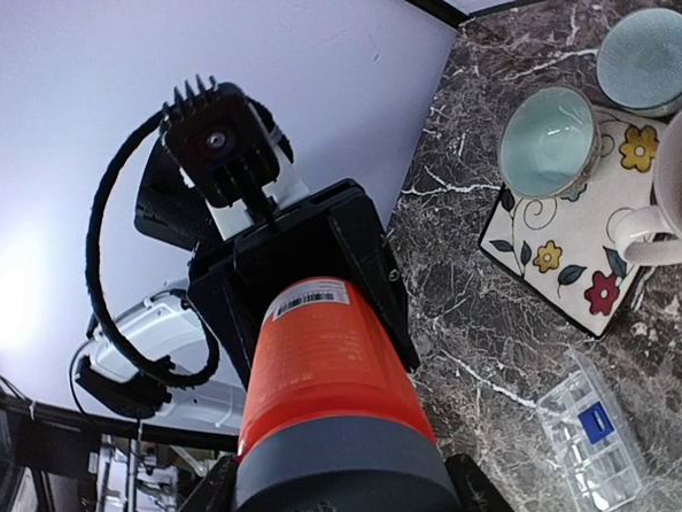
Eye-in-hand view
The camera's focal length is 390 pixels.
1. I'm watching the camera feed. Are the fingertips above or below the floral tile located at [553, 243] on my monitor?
Below.
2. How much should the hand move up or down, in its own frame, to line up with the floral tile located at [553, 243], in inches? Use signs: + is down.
1.6
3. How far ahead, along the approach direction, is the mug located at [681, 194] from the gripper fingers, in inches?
4.4
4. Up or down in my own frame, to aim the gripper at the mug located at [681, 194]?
up
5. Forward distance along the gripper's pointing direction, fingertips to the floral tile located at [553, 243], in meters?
0.283
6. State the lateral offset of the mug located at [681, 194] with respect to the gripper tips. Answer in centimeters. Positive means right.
19.8
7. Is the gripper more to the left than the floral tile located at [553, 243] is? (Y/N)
Y.
